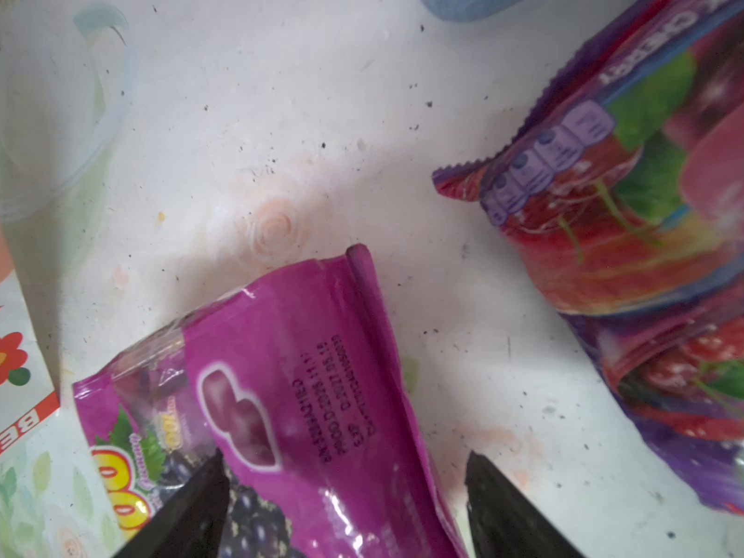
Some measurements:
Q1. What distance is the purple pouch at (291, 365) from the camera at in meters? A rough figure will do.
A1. 0.10 meters

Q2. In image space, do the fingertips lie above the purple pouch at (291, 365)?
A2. no

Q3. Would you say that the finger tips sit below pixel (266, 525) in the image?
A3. no

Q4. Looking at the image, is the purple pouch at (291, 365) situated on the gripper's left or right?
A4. left

